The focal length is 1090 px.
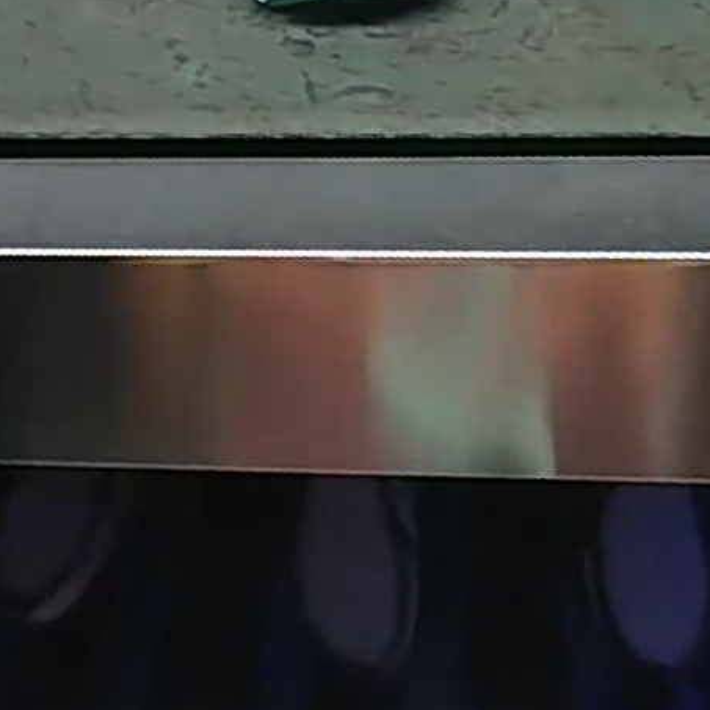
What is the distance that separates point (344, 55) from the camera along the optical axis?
0.354m

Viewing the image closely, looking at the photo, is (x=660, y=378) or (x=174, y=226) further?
(x=660, y=378)

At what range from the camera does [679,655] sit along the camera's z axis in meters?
0.706

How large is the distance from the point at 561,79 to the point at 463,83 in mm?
31

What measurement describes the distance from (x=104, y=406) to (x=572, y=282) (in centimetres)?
35.4

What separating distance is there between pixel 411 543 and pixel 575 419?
0.248m

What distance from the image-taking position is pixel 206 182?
31.3 cm

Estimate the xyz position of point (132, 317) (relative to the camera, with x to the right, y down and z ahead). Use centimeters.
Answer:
(-14.6, -2.6, 72.5)

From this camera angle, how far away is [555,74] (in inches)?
13.26

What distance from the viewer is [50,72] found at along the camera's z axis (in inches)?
14.10

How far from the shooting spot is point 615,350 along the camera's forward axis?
0.510m

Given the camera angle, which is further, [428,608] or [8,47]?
[428,608]

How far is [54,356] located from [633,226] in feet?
1.702

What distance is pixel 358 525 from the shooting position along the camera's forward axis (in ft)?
2.383

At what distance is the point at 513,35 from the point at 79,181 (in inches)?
5.87

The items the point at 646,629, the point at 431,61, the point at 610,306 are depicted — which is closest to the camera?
the point at 431,61

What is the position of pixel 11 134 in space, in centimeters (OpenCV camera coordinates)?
(-10.9, -7.0, 34.1)

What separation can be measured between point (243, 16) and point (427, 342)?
181 millimetres

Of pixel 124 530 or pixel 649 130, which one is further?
pixel 124 530

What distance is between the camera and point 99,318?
72.4 centimetres

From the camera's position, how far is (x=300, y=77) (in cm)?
34.6

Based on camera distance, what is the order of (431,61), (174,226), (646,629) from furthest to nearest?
(646,629), (431,61), (174,226)

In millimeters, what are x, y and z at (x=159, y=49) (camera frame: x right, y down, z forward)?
(-67, -104, 363)
